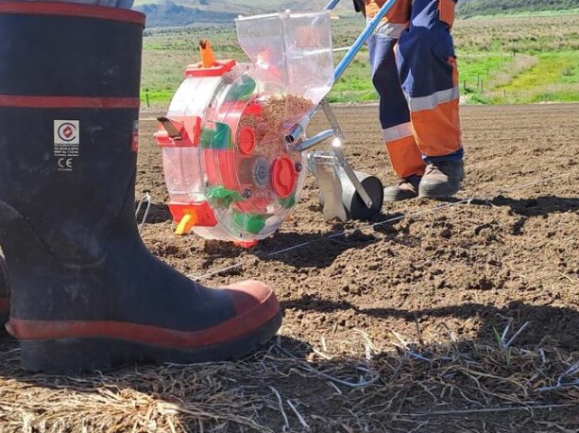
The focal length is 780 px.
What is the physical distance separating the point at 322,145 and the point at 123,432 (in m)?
1.90

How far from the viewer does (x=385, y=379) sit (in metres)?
1.75

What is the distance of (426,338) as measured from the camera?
202 centimetres

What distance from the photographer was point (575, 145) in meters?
6.29

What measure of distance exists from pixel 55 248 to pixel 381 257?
1.37 m

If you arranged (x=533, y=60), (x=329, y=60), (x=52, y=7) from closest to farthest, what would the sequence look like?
(x=52, y=7) < (x=329, y=60) < (x=533, y=60)

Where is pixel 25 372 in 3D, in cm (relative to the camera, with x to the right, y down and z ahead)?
(-60, 36, 179)

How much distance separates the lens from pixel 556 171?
474cm

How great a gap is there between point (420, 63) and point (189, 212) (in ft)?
4.78

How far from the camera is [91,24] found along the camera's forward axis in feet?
5.15

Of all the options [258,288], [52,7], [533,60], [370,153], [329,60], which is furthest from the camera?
[533,60]

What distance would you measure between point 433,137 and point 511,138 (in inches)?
158

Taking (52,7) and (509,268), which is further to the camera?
(509,268)

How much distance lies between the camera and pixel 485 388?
1.71 m

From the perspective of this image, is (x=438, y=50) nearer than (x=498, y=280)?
No

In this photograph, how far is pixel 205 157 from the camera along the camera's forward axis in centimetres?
260

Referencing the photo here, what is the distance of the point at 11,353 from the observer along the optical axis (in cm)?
191

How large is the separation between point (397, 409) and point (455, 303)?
75cm

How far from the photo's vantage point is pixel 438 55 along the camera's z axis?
3.50 metres

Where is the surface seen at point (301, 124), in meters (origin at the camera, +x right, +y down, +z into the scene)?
(0.05, -0.35, 2.95)

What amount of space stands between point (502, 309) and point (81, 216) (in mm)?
1208

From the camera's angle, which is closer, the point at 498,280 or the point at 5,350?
the point at 5,350

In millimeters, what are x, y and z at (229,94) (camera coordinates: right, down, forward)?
(-206, -425, 2683)
